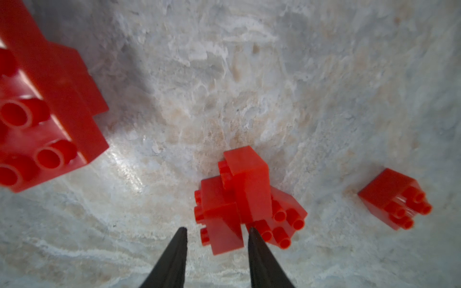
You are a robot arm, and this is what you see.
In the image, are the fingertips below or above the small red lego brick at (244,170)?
Below
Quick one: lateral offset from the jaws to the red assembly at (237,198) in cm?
right 0.9
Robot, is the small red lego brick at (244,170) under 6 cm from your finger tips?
Yep
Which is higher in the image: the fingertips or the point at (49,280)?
The fingertips
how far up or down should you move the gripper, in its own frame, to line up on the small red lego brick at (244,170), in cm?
up 3.9
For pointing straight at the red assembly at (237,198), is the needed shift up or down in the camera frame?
up
